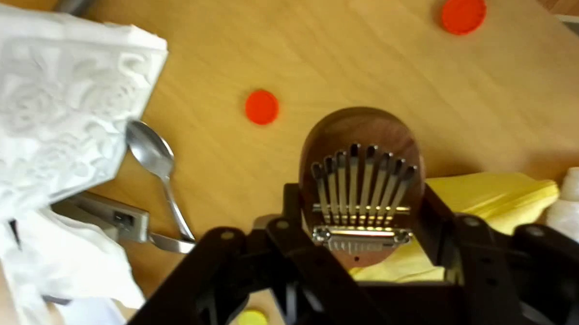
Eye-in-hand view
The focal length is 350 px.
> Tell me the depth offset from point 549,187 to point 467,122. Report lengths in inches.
1.9
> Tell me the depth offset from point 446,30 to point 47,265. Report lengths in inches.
5.2
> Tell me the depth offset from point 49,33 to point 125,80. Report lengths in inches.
3.6
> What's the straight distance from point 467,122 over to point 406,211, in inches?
7.6
